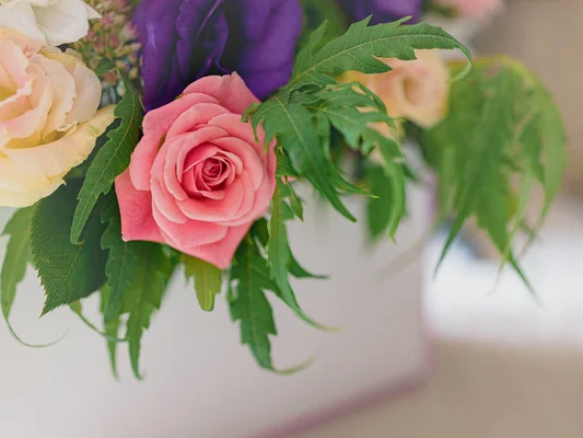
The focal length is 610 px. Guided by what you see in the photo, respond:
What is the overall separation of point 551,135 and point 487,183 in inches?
1.7

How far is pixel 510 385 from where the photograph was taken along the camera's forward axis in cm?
46

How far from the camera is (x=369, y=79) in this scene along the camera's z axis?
0.32 meters

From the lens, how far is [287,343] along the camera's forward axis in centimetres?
38

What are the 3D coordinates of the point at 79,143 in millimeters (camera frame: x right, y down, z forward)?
(-74, -26, 212)

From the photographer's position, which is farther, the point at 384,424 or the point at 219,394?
the point at 384,424

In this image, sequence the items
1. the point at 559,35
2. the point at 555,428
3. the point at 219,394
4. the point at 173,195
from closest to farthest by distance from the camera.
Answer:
1. the point at 173,195
2. the point at 219,394
3. the point at 555,428
4. the point at 559,35

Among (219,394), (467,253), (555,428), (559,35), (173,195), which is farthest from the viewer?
(559,35)

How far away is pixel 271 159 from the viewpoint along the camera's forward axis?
0.23m

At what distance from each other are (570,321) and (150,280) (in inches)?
17.6

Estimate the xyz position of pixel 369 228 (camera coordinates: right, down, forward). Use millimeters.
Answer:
(50, 6, 393)

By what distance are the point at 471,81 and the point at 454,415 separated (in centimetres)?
23

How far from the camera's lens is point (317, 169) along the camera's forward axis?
202 mm

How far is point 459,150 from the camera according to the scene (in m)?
0.36

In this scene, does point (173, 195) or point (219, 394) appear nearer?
point (173, 195)

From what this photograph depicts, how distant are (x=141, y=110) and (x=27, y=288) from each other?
10 cm

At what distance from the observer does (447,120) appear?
371 mm

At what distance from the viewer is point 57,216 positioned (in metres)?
0.24

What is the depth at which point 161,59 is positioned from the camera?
0.23 m

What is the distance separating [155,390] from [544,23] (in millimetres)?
1308

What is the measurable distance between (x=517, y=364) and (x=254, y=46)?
0.36 meters

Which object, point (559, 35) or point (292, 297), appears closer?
point (292, 297)

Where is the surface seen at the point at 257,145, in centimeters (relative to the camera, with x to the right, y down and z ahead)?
(-1, -3, 23)
